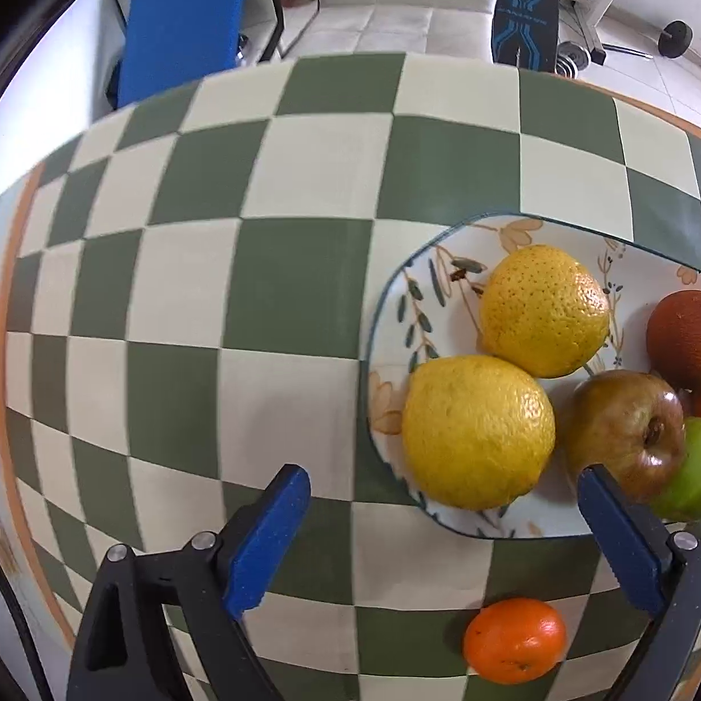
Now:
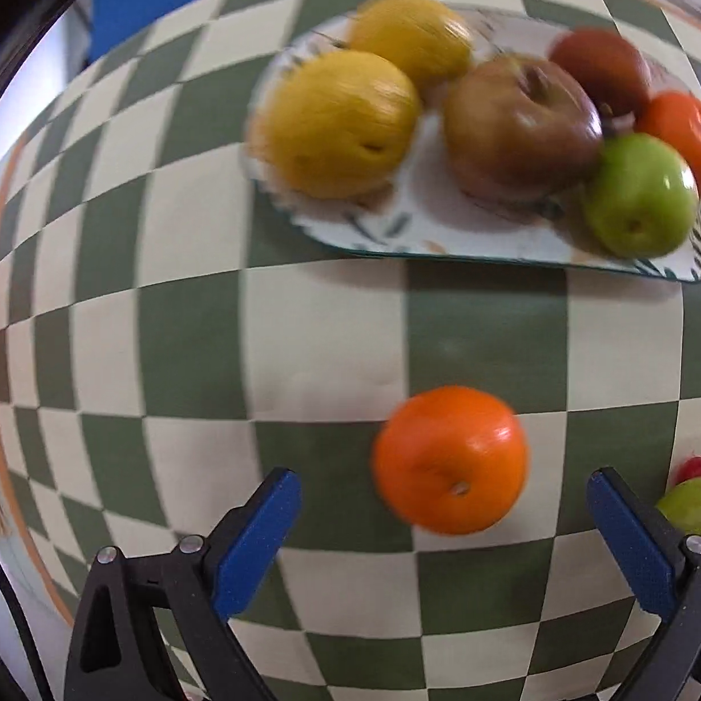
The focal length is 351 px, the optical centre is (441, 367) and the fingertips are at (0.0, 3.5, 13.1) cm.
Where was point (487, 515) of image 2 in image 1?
[534, 676]
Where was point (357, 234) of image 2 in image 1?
[479, 518]
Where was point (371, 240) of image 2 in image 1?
[489, 524]
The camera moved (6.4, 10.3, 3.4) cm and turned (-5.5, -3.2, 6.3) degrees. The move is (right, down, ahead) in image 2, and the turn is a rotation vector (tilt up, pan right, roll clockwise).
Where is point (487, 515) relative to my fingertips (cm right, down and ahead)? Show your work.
In image 1: (534, 676)
Lens distortion: too large to triangulate
Depth ≈ 11.5 cm
Right of the camera ≈ 1.6 cm
Down from the camera ≈ 5.2 cm
Offset = (right, down, depth) - fingertips = (1.6, 5.2, 11.5) - (0.0, 3.5, 13.1) = (1.6, 1.7, -1.6) cm
Would the fingertips close on that exact spot? maybe
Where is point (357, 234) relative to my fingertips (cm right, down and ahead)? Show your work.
In image 1: (479, 518)
Lens distortion: too large to triangulate
Depth ≈ 13.2 cm
Right of the camera ≈ -3.4 cm
Down from the camera ≈ -5.4 cm
Offset = (right, down, depth) - fingertips = (-3.4, -5.4, 13.2) - (0.0, 3.5, 13.1) = (-3.4, -8.9, 0.1) cm
Would the fingertips close on that exact spot? no
